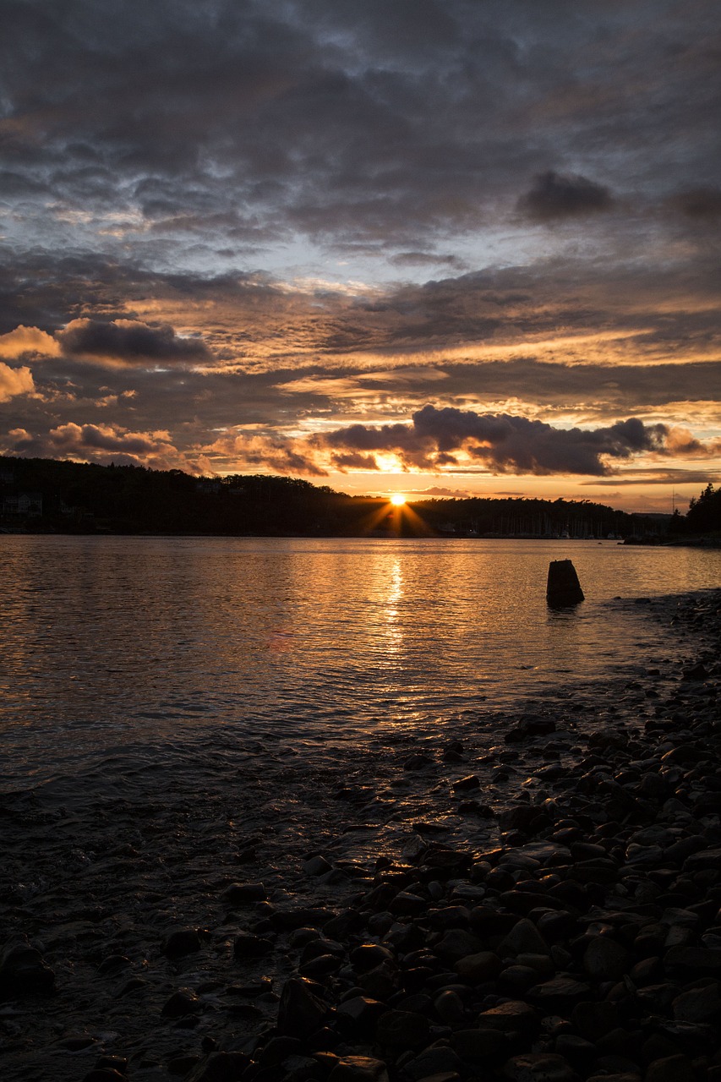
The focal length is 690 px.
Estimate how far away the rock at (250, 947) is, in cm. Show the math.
Endpoints: (233, 947), (273, 947)
True size ≈ 35.0 cm
Apparent size = 273 - 233 = 40 px
Distance from the camera = focal length × true size / apparent size = 690 × 35.0 / 40 = 603.8 cm
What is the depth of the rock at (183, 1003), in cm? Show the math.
Endpoints: (162, 1007), (200, 1007)
True size ≈ 28.8 cm
Apparent size = 200 - 162 = 38 px
Distance from the camera = focal length × true size / apparent size = 690 × 28.8 / 38 = 522.9 cm
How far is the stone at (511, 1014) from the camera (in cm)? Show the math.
Endpoints: (478, 1016), (537, 1016)
True size ≈ 39.1 cm
Apparent size = 537 - 478 = 59 px
Distance from the camera = focal length × true size / apparent size = 690 × 39.1 / 59 = 457.3 cm
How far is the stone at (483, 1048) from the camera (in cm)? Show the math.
Endpoints: (450, 1045), (509, 1045)
True size ≈ 37.2 cm
Apparent size = 509 - 450 = 59 px
Distance from the camera = focal length × true size / apparent size = 690 × 37.2 / 59 = 435.1 cm
